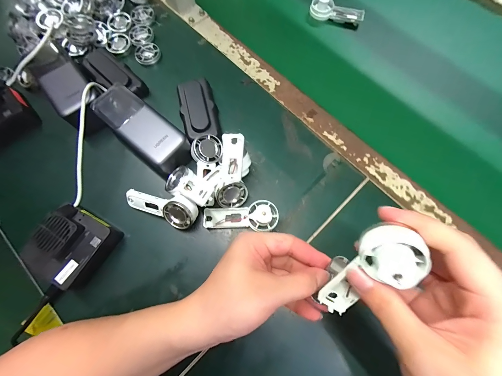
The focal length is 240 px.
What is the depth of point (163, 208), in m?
0.287
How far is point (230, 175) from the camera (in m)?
0.277
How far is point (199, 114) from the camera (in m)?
0.332
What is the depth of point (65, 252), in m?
0.256
